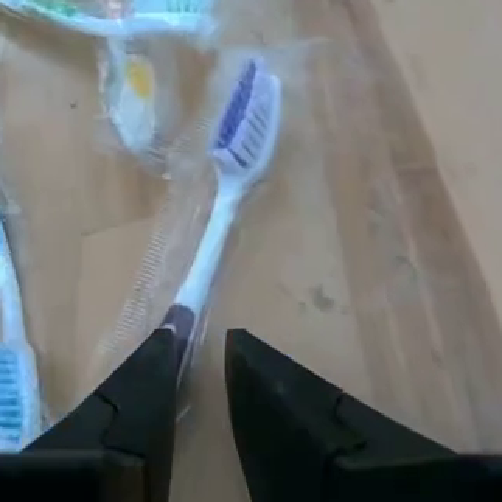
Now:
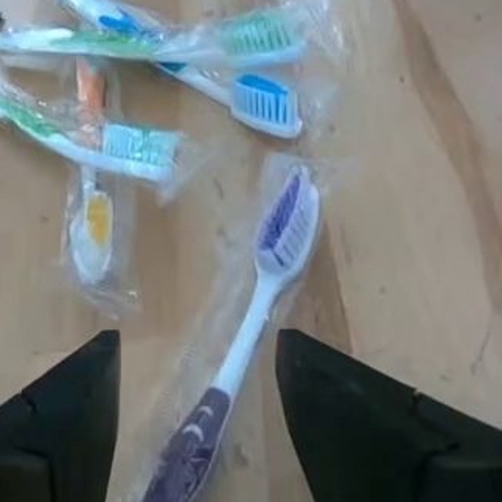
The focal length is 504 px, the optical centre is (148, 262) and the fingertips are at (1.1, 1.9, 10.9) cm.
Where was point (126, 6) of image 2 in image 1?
out of view
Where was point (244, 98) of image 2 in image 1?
out of view
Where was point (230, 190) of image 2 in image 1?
[273, 37]
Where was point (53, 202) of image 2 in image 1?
[80, 89]
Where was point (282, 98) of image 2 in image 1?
out of view
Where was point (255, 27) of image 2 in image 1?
out of view
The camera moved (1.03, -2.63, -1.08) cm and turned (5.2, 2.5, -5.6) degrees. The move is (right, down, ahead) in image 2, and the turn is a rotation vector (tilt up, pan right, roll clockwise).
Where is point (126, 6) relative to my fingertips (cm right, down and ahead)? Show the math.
In image 1: out of view, so can't triangulate
Depth by eye ≈ 24.4 cm
Right of the camera = (x - centre x) · depth / focal length = (126 - 148) · 24.4 / 504 = -1.1 cm
Down from the camera = (y - centre y) · depth / focal length = (6 - 262) · 24.4 / 504 = -12.4 cm
Offset = (right, down, depth) - fingertips = (-1.1, -12.4, 24.4) - (1.1, 1.9, 10.9) = (-2.2, -14.3, 13.5) cm
Is that point where the fingertips would close? no
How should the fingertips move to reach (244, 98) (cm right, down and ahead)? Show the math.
In image 1: out of view, so can't triangulate
Depth by eye ≈ 17.9 cm
Right of the camera = (x - centre x) · depth / focal length = (244 - 148) · 17.9 / 504 = 3.4 cm
Down from the camera = (y - centre y) · depth / focal length = (98 - 262) · 17.9 / 504 = -5.8 cm
Offset = (right, down, depth) - fingertips = (3.4, -5.8, 17.9) - (1.1, 1.9, 10.9) = (2.3, -7.7, 7.0) cm
Is that point where the fingertips would close? no
